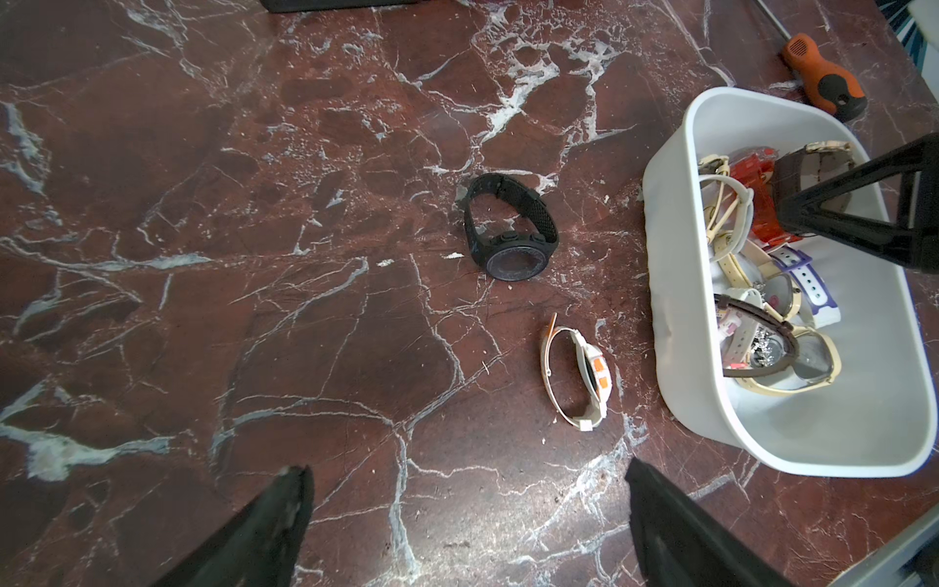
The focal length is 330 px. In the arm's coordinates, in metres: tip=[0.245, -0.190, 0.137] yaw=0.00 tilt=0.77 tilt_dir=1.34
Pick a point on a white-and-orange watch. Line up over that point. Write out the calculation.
White-and-orange watch: pixel (578, 376)
Spot straight below the gripper: (428, 430)
Error right in the picture: about 0.108 m
Error up in the picture: about 0.032 m
Picture right, in the arm's axes = (cos(yaw), sin(yaw)) = (cos(0.00), sin(0.00)) = (1.000, 0.000)
Picture up, in the arm's axes = (-sin(yaw), cos(yaw)) = (0.000, 1.000)
Move = error right * picture right + error up * picture up = 0.108 * (1.000, 0.000) + 0.032 * (0.000, 1.000) = (0.108, 0.032) m
Goal = tip + move = (0.245, -0.190) + (0.108, 0.032) = (0.353, -0.158) m
Distance to move = sqrt(0.108^2 + 0.032^2) = 0.113 m
Lined up to begin with (within 0.02 m)? 0.113 >= 0.02, so no
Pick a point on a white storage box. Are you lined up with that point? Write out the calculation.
White storage box: pixel (671, 314)
Spot straight below the gripper: (428, 430)
Error right in the picture: about 0.165 m
Error up in the picture: about 0.071 m
Picture right, in the arm's axes = (cos(yaw), sin(yaw)) = (cos(0.00), sin(0.00)) = (1.000, 0.000)
Picture up, in the arm's axes = (-sin(yaw), cos(yaw)) = (0.000, 1.000)
Move = error right * picture right + error up * picture up = 0.165 * (1.000, 0.000) + 0.071 * (0.000, 1.000) = (0.165, 0.071) m
Goal = tip + move = (0.245, -0.190) + (0.165, 0.071) = (0.410, -0.119) m
Distance to move = sqrt(0.165^2 + 0.071^2) = 0.180 m
Lined up (within 0.02 m)? 0.180 >= 0.02, so no
